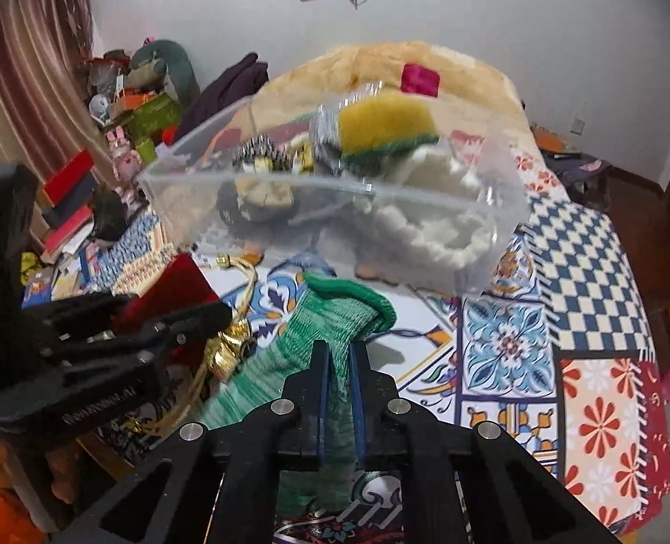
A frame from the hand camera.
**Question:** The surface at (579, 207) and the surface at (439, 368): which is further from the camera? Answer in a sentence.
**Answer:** Seen from the camera, of the surface at (579, 207) and the surface at (439, 368) the further one is the surface at (579, 207).

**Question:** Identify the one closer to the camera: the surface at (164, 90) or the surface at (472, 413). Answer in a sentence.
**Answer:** Between the surface at (472, 413) and the surface at (164, 90), the nearer to the camera turns out to be the surface at (472, 413).

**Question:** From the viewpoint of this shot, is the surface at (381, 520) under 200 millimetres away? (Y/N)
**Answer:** Y

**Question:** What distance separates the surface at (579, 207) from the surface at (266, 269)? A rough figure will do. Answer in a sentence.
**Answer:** The distance from the surface at (579, 207) to the surface at (266, 269) is 315 millimetres.

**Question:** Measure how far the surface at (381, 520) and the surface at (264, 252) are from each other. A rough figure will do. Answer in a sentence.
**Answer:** The straight-line distance between the surface at (381, 520) and the surface at (264, 252) is 188 millimetres.

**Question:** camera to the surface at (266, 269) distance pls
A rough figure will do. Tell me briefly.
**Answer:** The surface at (266, 269) is at a depth of 206 millimetres.

